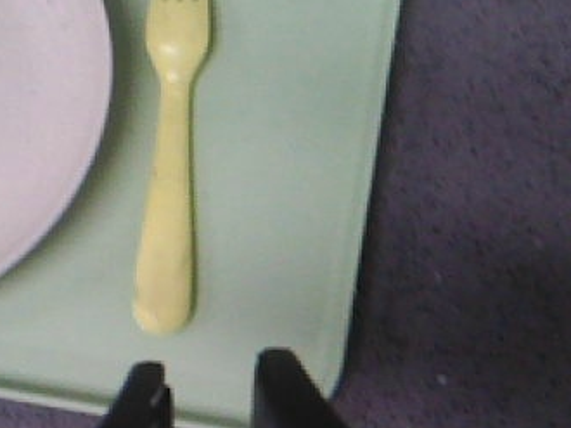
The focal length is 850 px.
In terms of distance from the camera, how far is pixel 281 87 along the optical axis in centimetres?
34.5

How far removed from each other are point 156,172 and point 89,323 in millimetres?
64

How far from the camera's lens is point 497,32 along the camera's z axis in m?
0.36

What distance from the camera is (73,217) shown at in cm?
33.2

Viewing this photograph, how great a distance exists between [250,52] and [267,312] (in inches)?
4.16

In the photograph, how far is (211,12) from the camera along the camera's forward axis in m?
0.35

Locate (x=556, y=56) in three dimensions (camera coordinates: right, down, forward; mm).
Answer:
(109, -64, 356)

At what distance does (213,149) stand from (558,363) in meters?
0.15

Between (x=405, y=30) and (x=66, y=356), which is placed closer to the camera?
(x=66, y=356)

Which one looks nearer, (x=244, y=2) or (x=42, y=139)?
(x=42, y=139)

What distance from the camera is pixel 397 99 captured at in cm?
34.9

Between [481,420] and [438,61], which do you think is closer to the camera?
[481,420]

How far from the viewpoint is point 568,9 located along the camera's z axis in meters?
0.36

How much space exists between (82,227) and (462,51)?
0.557 ft

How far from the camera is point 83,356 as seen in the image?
12.71 inches

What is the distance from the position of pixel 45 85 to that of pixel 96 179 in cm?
4.3

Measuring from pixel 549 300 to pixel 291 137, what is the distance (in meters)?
0.12

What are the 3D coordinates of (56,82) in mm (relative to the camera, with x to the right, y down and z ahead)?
(-92, -53, 333)

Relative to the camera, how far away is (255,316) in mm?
329

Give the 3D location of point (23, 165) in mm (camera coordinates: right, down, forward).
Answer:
(-103, -19, 327)

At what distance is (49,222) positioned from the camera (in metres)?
0.30
